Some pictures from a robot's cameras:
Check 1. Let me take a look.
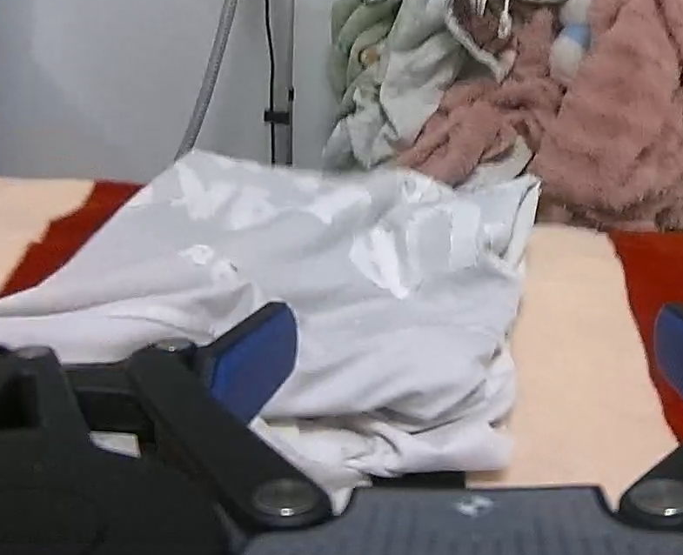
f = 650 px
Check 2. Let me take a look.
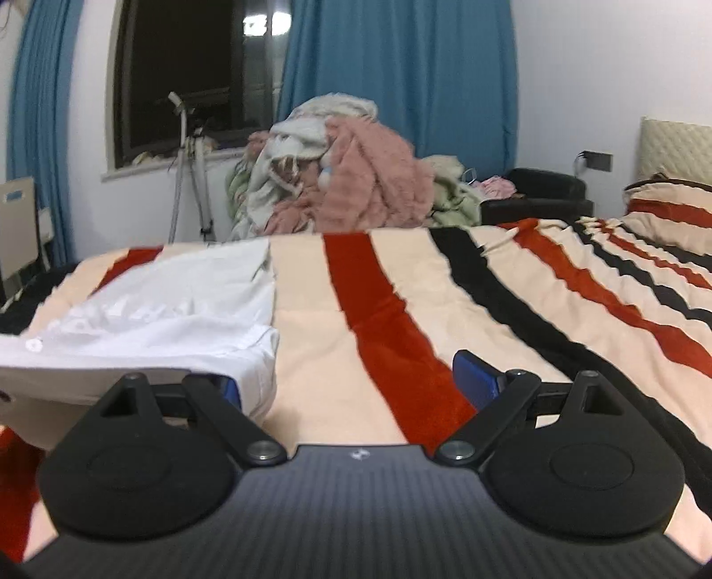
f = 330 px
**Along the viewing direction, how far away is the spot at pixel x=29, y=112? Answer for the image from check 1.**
5.3 ft.

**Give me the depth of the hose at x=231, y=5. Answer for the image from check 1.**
3.9 ft.

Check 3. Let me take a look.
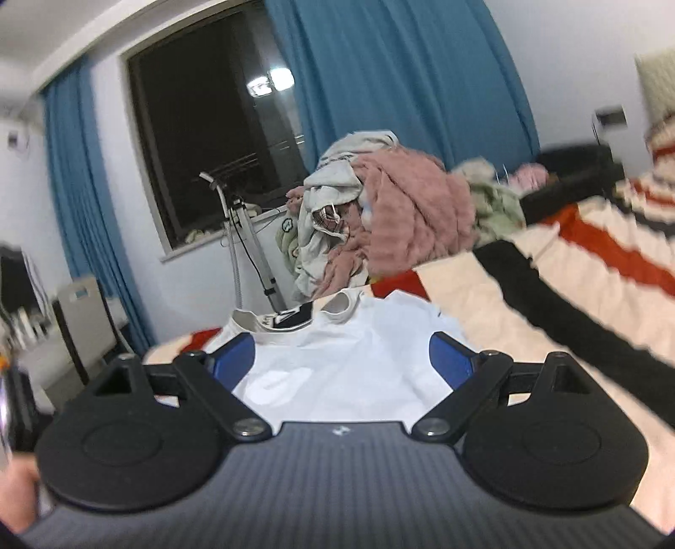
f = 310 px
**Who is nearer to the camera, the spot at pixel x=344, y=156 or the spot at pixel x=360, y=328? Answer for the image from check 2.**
The spot at pixel x=360, y=328.

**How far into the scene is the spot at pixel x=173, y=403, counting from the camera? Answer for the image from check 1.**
0.3 ft.

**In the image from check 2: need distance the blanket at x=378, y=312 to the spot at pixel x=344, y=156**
2.7 ft.

